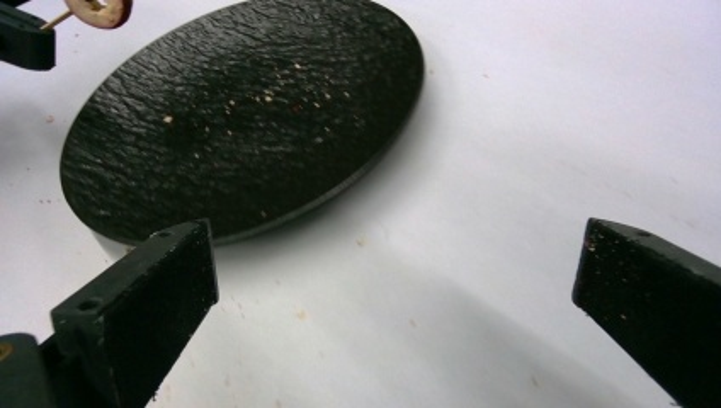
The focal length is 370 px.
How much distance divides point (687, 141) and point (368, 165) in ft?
0.472

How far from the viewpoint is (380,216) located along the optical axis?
17.0 cm

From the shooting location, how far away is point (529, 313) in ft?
0.440

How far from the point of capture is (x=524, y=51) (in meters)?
0.219

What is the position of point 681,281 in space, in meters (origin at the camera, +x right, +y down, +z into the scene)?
(0.056, 0.014, 0.064)

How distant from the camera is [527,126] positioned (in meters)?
0.185

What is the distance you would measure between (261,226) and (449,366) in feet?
0.289

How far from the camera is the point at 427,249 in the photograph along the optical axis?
156mm

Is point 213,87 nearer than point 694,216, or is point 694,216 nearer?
point 694,216

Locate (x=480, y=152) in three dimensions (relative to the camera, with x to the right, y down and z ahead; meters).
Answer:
(0.059, -0.025, 0.181)

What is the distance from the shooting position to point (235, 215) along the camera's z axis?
161 mm

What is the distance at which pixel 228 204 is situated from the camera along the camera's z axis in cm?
16.9

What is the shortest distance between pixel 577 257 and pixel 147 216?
0.186m

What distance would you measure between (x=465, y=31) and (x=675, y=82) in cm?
11.8

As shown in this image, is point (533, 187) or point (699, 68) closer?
point (533, 187)

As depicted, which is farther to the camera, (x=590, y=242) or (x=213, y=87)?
(x=213, y=87)

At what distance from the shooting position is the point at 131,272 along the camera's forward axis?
6.5 centimetres
